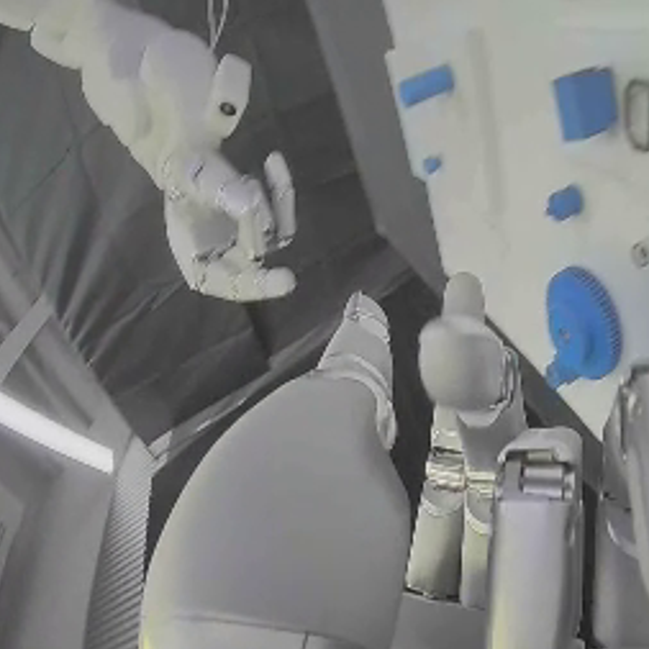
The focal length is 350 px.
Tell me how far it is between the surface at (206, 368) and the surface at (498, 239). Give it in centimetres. Roughly 125.3 centimetres
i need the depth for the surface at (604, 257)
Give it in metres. Roughly 0.150 metres
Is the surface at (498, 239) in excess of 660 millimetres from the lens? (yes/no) No
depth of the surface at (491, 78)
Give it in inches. Roughly 7.4 inches
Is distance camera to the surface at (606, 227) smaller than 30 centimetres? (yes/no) Yes
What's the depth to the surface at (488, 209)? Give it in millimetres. Roughly 260 millimetres
